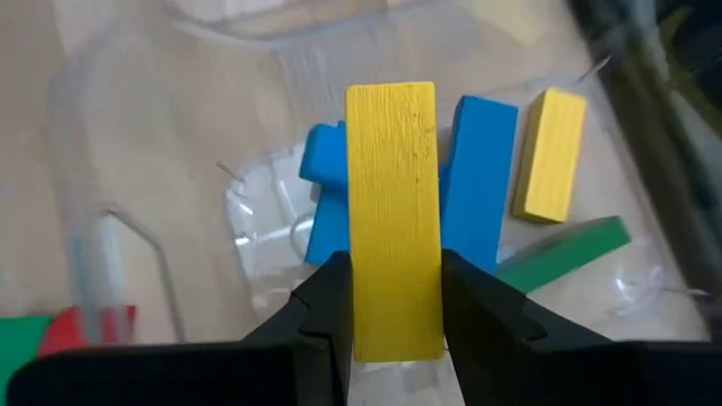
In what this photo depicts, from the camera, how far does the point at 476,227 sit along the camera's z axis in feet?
0.576

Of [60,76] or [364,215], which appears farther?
[60,76]

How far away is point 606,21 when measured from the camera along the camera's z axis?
0.742 ft

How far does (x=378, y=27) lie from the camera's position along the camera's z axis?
22.4 centimetres

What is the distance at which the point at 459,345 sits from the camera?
8.8 centimetres

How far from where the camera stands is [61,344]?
0.166 m

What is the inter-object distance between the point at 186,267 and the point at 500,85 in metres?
0.211

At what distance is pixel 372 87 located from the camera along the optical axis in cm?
9.8

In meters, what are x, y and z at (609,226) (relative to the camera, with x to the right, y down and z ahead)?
(0.127, 0.011, 0.187)

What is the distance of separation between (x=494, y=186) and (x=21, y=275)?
0.246 m

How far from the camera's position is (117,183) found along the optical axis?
7.82 inches

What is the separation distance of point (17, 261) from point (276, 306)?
0.136 m

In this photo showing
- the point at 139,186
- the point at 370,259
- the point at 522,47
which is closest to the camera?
the point at 370,259

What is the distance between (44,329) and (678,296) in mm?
335

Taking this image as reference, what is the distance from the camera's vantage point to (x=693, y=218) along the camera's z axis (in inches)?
8.21

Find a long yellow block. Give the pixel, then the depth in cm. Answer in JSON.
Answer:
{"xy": [392, 214], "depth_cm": 9.7}

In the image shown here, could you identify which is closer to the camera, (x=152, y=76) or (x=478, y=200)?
(x=478, y=200)

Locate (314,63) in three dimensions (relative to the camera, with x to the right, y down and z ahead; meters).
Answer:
(-0.028, -0.084, 0.218)
